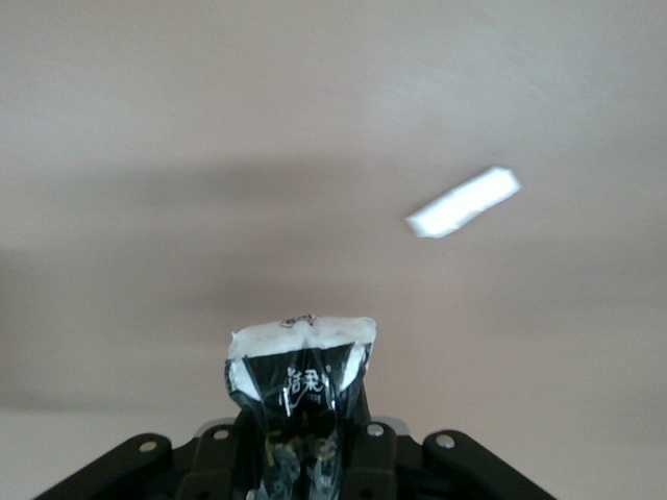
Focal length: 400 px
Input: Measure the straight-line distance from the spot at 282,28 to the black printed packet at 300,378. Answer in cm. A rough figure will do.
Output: 25
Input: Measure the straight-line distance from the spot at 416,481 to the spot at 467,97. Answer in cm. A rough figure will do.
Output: 25
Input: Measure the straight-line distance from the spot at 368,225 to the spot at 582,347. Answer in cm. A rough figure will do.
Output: 20
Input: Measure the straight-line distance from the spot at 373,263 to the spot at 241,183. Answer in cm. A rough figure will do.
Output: 12
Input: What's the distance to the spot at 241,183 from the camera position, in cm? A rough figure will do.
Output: 30
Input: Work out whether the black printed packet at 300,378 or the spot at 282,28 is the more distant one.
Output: spot at 282,28
